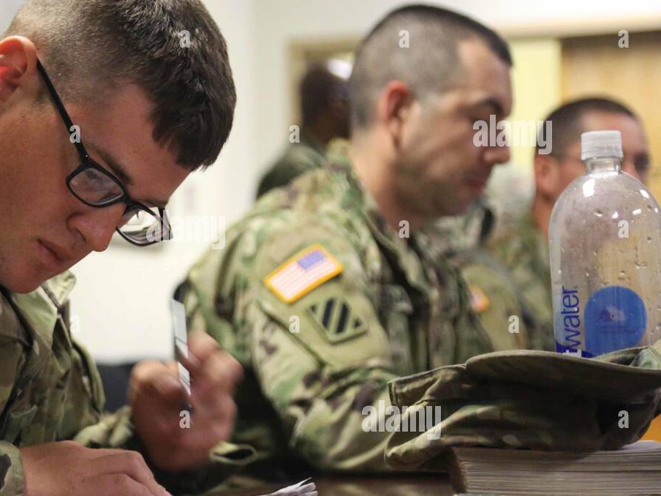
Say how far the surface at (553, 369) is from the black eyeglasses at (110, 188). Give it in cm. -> I'd say 35.2cm.
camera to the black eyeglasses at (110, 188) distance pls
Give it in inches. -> Depth: 46.5in.
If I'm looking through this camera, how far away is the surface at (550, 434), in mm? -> It's 1029mm away.
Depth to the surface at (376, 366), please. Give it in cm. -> 149.8cm.
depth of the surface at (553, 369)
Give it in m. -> That's 1.014m.
